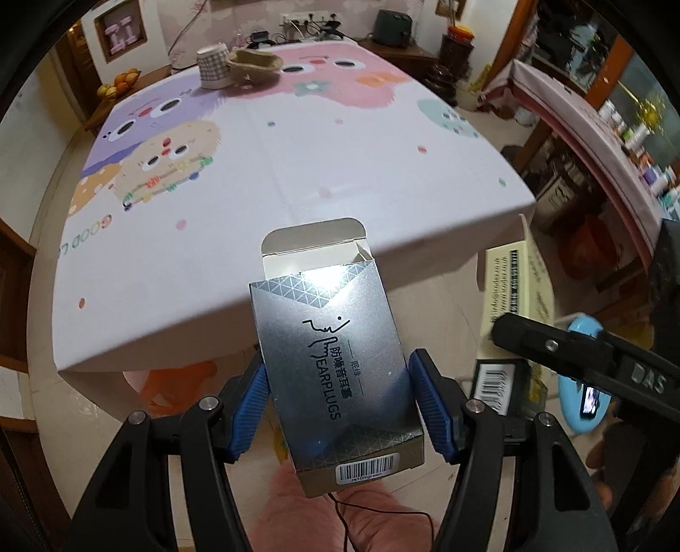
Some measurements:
Input: Does the camera see the spot at pixel <355, 370> from a shorter distance than the spot at pixel <281, 188>?
[A] No
[B] Yes
Output: B
Input: How far back from the lens is the table @ <297, 169>?
[A] 15.8 cm
[B] 41.0 cm
[C] 25.4 cm
[D] 9.8 cm
Output: C
Input: What distance is the spot at pixel <431, 71> from the camera at?
[A] 68.6 cm
[B] 38.9 cm
[C] 213.8 cm
[D] 121.1 cm
Output: D
